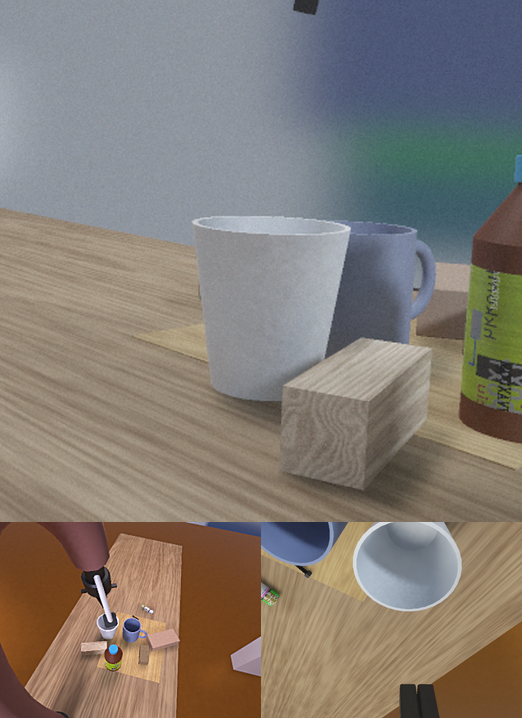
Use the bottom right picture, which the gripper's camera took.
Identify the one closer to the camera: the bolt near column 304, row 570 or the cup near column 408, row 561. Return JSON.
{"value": "cup"}

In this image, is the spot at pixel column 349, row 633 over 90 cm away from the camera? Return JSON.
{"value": false}

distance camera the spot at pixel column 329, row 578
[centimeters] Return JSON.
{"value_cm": 32.3}

